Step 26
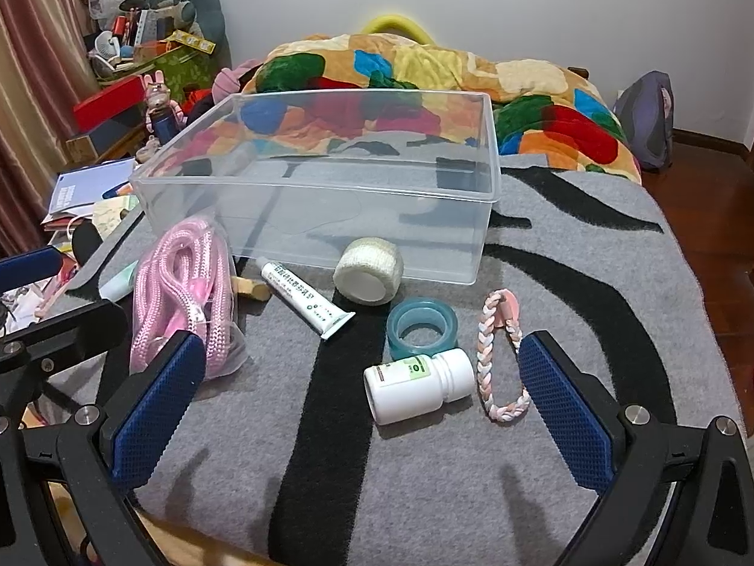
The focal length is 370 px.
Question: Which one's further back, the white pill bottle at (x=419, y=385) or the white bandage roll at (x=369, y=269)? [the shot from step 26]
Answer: Farther: the white bandage roll

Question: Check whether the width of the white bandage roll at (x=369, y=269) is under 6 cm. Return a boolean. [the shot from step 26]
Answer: true

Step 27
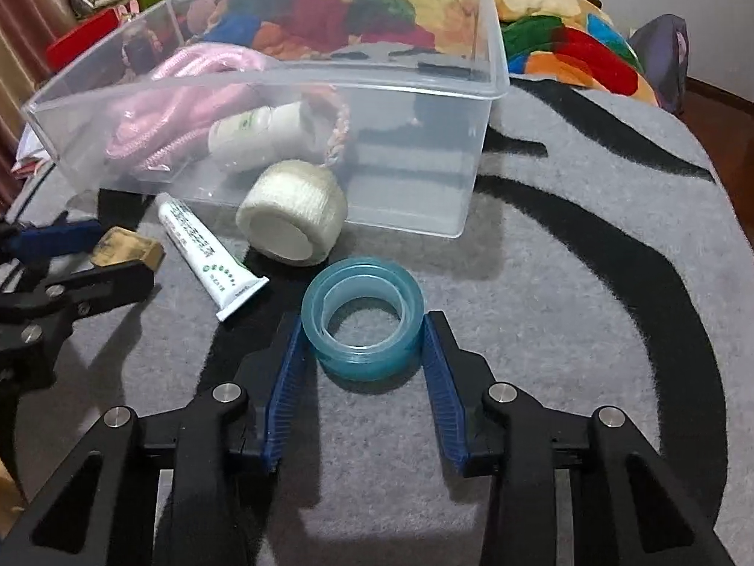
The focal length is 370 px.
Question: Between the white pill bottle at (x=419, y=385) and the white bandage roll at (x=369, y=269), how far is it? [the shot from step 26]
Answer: That's roughly 7.4 cm.

